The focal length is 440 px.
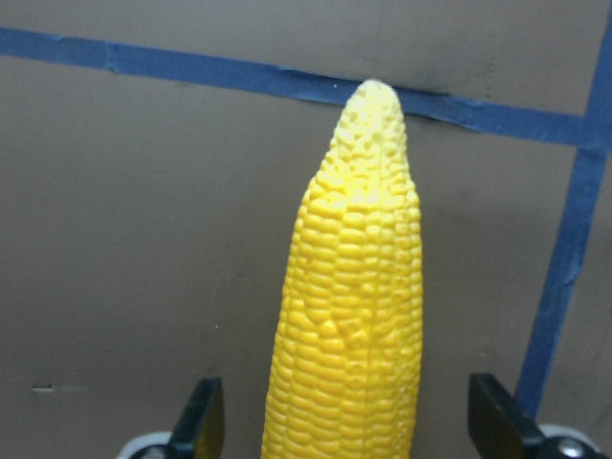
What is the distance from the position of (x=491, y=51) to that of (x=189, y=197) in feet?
0.383

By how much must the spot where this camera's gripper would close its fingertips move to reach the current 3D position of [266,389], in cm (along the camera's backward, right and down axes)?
(-1.5, -2.9, 0.5)

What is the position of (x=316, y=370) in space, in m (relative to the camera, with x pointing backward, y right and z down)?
(-0.125, 0.002, 0.040)

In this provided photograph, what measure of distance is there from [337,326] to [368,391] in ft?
0.068

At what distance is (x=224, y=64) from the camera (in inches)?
6.13

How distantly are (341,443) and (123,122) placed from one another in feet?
0.434

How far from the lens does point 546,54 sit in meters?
0.144

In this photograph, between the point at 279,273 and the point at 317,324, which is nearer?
the point at 317,324

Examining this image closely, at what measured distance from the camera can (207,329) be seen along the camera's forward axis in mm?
173

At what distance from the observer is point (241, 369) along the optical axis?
174 millimetres

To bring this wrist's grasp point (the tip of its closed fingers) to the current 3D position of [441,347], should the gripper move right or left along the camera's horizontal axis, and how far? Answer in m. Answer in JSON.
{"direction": "right", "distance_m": 0.037}

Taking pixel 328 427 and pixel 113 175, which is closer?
pixel 328 427

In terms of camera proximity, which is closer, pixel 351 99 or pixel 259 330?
pixel 351 99

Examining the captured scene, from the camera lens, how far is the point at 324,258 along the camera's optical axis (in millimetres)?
123

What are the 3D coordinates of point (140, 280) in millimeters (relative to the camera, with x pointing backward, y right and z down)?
(-173, -66, 20)

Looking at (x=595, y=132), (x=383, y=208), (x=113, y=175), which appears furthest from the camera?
(x=113, y=175)

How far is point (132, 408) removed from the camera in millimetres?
183

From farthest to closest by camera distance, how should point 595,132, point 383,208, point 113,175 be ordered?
1. point 113,175
2. point 595,132
3. point 383,208

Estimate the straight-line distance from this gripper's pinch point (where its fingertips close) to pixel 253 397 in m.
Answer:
0.039

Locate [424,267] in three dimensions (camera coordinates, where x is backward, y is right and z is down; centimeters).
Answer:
(-16.0, 4.1, 1.4)

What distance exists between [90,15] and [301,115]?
0.084 metres

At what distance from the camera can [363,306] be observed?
0.402ft

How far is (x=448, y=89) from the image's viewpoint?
14.9cm

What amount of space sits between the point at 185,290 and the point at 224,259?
0.020 meters

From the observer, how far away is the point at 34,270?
0.177 meters

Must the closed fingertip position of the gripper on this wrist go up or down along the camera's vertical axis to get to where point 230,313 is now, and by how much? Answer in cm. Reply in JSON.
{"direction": "up", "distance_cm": 2.6}

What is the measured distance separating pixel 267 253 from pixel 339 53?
0.248 feet
